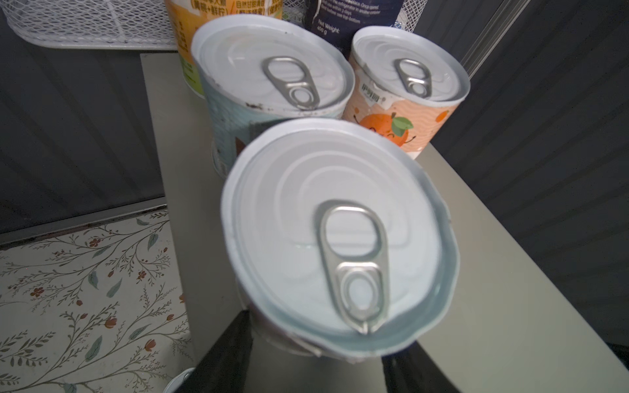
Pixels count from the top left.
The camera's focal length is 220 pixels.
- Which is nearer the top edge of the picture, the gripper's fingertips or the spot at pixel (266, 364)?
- The gripper's fingertips.
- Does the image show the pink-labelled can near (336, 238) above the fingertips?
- Yes.
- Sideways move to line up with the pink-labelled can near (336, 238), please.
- Right: 0.3in.
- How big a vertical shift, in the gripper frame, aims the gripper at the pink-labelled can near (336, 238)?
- Up: 1.9in.
